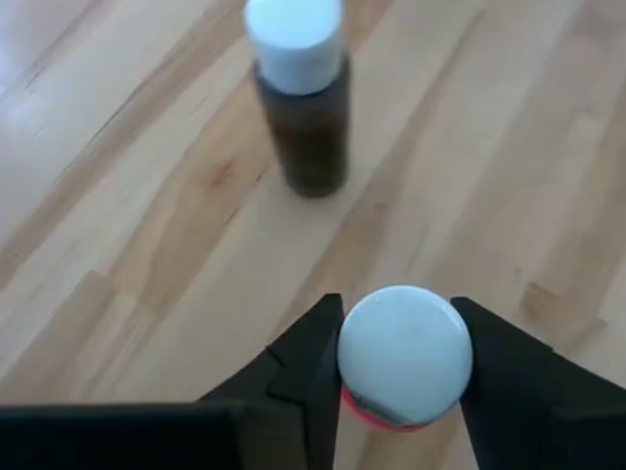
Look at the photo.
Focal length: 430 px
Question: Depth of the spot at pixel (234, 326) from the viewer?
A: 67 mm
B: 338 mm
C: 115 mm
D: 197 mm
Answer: D: 197 mm

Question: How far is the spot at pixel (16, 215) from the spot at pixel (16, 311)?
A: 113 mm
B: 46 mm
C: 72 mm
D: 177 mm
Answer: B: 46 mm

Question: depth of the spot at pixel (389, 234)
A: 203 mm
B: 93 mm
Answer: A: 203 mm

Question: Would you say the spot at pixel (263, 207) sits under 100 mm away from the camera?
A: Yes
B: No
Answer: B: No

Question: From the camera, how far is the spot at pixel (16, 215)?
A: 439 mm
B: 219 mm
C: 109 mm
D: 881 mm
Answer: B: 219 mm

